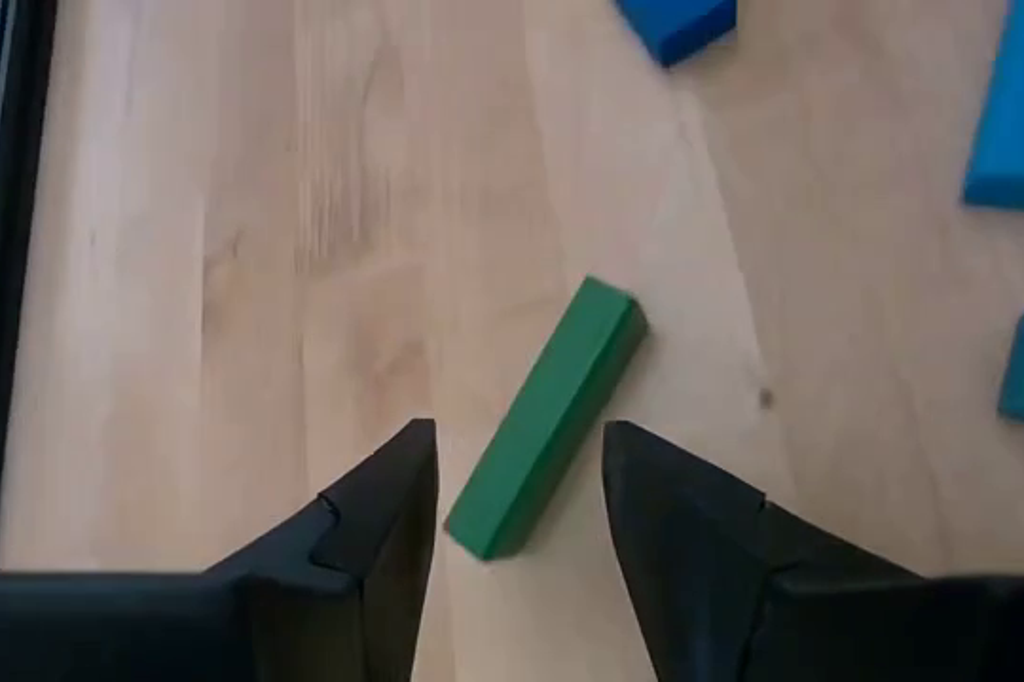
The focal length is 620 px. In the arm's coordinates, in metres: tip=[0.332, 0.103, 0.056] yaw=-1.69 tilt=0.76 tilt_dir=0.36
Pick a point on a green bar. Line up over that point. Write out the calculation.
Green bar: pixel (548, 417)
Spot straight below the gripper: (603, 483)
Offset right in the picture ~ -0.007 m
Offset up in the picture ~ 0.014 m
Picture right, in the arm's axes = (cos(yaw), sin(yaw)) = (cos(-1.69), sin(-1.69)) = (-0.119, -0.993)
Picture up, in the arm's axes = (-sin(yaw), cos(yaw)) = (0.993, -0.119)
Move = offset right * picture right + offset up * picture up = -0.007 * (-0.119, -0.993) + 0.014 * (0.993, -0.119) = (0.015, 0.005) m
Target = tip + move = (0.332, 0.103) + (0.015, 0.005) = (0.347, 0.108) m
Distance to move = sqrt(0.015**2 + 0.005**2) = 0.016 m
Lined up to begin with (within 0.02 m)? 0.016 < 0.02, so yes
